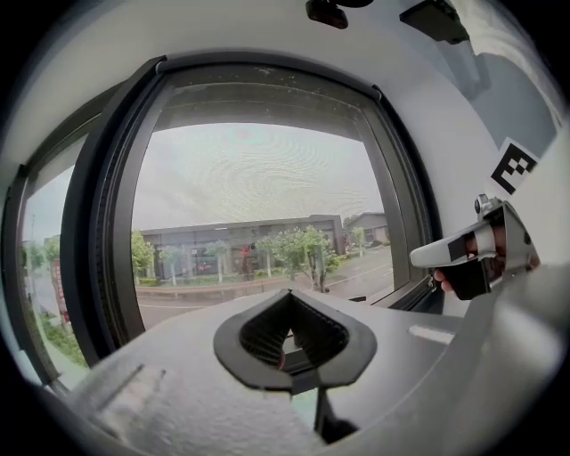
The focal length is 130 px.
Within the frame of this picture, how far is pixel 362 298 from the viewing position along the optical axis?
24.4 centimetres

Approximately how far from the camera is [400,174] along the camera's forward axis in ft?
1.147

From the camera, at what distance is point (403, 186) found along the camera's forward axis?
34.4cm

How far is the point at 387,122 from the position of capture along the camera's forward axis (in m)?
0.357

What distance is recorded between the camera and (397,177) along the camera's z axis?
0.357 metres
